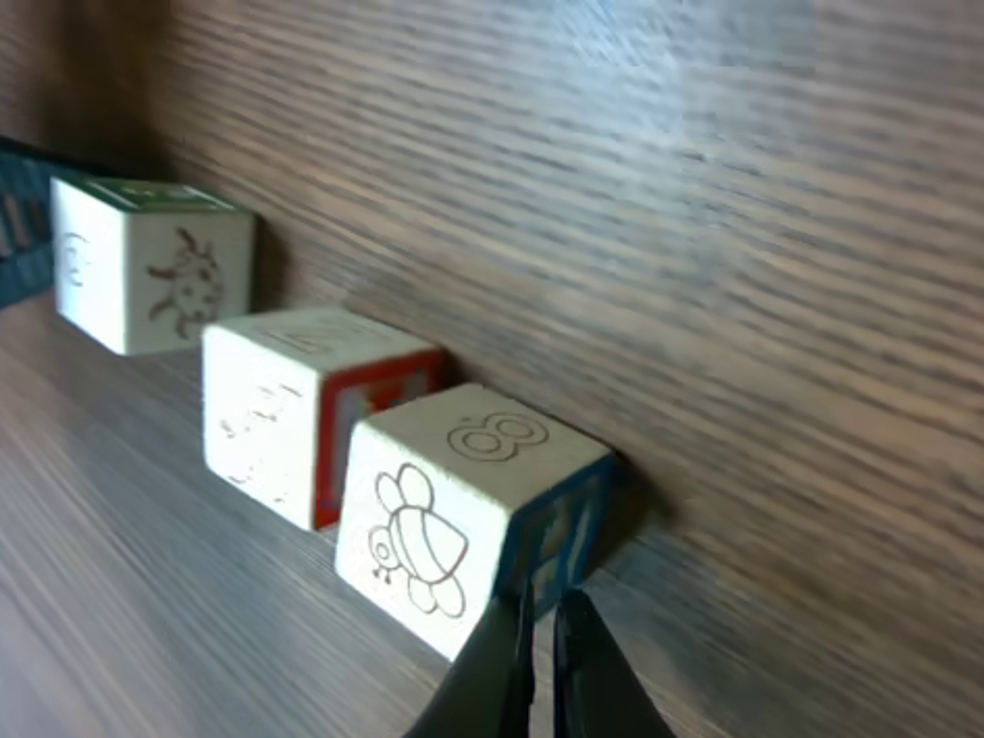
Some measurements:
width across the pale wooden cube located at (477,481) (cm) = 4.1
Euclidean distance the bee cube located at (154,240) to the pale wooden cube located at (477,481) (cm) = 9.0
the pale wooden cube located at (477,481)-the bee cube located at (154,240) closer to camera = pale wooden cube
